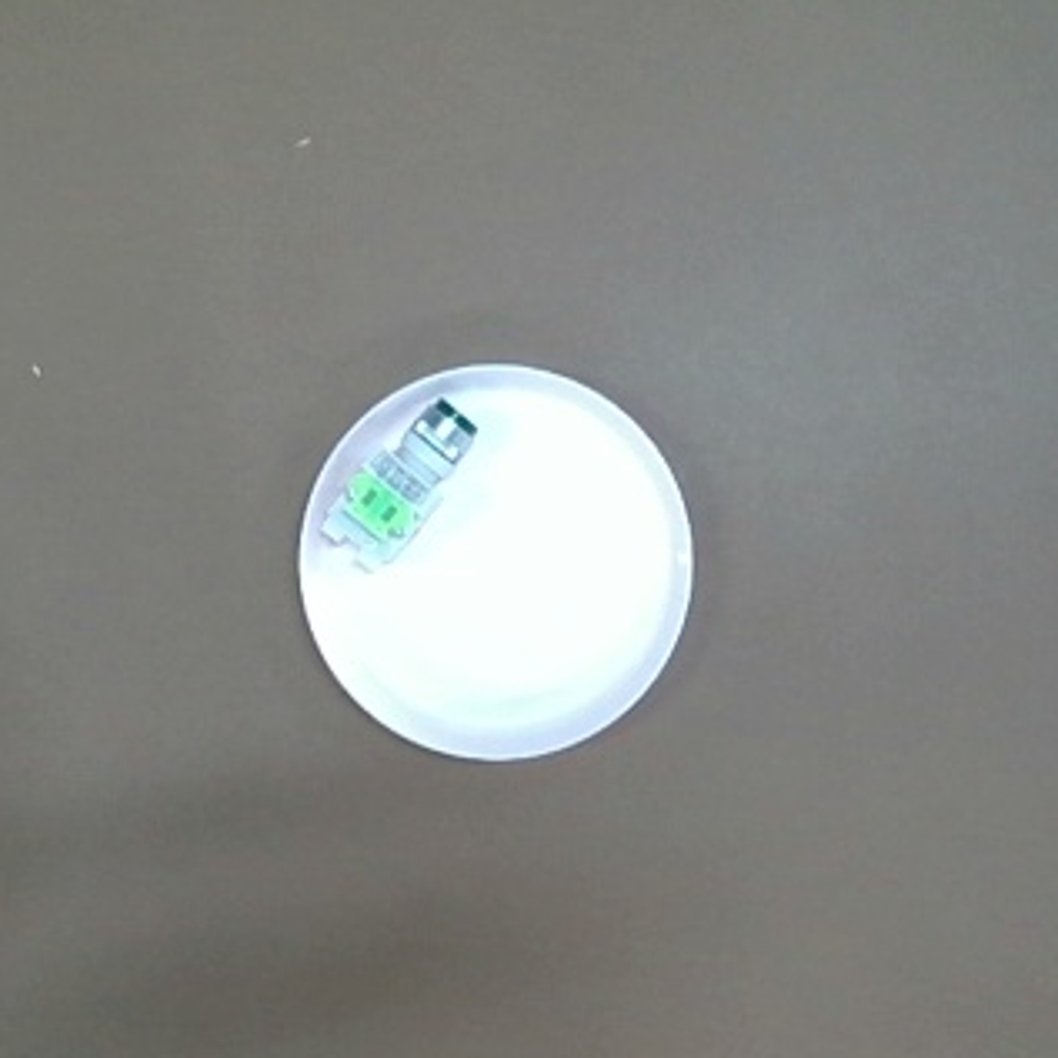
the pink plate - width - 7.3 inches.
